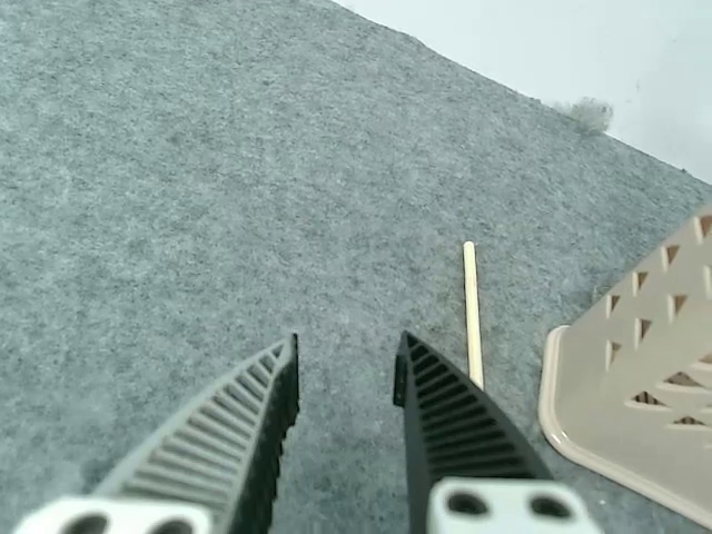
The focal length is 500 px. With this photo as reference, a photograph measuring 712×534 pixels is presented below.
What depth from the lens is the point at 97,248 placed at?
0.221 m

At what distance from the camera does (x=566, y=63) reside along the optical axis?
0.364m

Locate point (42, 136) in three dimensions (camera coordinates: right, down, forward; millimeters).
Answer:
(-154, -65, 249)

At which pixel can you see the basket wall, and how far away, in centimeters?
(634, 379), 18.1 centimeters

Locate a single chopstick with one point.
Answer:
[473,313]

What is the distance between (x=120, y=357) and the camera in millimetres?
196

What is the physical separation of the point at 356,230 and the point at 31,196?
15.2 cm

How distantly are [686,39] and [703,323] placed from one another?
0.260 meters

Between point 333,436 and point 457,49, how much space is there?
12.23 inches

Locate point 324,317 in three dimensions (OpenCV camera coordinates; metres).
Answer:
(-0.014, 0.023, 0.229)

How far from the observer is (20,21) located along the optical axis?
293mm

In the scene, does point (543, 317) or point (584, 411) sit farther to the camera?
point (543, 317)

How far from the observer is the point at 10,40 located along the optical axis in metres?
0.282

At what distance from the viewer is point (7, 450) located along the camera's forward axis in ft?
0.553

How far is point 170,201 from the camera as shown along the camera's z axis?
245mm

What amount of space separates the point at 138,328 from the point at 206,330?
0.026 meters

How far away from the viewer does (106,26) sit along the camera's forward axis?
31.0cm

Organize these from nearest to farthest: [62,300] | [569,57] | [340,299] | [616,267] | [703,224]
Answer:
[703,224] < [62,300] < [340,299] < [616,267] < [569,57]

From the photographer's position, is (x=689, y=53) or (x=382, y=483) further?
(x=689, y=53)
